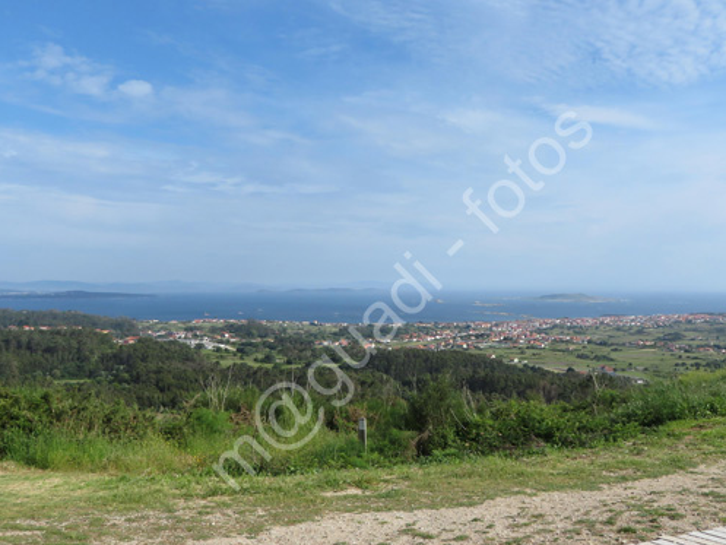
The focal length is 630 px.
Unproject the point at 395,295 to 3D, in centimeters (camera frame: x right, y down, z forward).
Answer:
(63, 47, 1202)

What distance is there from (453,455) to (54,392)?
618 cm

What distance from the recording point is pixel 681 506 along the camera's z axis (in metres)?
5.47

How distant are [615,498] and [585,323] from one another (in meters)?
38.8

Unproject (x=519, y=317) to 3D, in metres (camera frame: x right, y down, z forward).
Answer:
(11.51, 3.38, 45.73)

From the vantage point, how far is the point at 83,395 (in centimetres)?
1022

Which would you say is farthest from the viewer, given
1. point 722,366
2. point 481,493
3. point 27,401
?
point 722,366

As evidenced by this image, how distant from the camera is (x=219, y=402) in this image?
35.9 ft

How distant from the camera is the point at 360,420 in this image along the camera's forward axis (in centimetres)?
982

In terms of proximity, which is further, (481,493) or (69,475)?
(69,475)

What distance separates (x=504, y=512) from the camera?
5553 millimetres

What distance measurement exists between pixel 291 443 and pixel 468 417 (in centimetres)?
285

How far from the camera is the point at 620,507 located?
5.52 meters

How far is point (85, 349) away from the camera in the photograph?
19.6 metres

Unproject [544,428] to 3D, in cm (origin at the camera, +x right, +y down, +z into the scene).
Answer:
(283, 245, 957)

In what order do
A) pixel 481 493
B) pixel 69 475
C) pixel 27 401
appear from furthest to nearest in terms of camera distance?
pixel 27 401 → pixel 69 475 → pixel 481 493

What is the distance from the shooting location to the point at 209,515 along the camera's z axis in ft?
18.8

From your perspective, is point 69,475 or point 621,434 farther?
point 621,434

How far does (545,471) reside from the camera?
7.50m

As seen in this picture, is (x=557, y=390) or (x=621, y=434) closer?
(x=621, y=434)

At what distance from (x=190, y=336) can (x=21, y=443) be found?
20.0 m

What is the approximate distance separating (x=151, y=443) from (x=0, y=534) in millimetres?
4035

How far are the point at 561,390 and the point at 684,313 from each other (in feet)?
168
